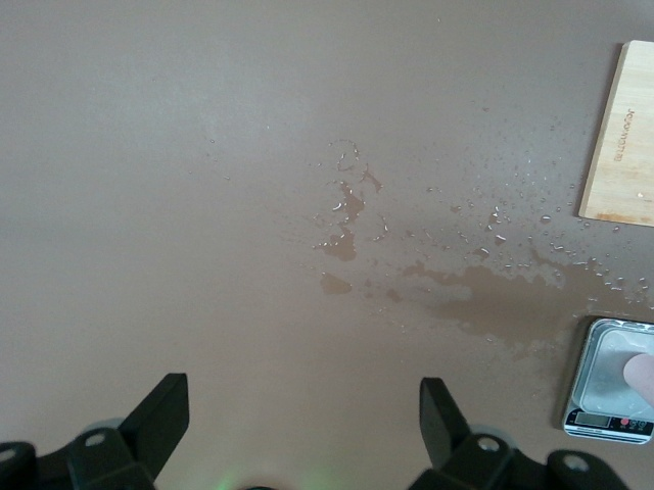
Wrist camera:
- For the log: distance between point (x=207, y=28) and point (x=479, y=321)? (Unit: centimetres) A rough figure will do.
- 58 cm
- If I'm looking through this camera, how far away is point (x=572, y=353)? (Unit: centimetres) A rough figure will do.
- 63 cm
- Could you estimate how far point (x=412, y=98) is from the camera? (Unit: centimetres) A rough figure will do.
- 55 cm
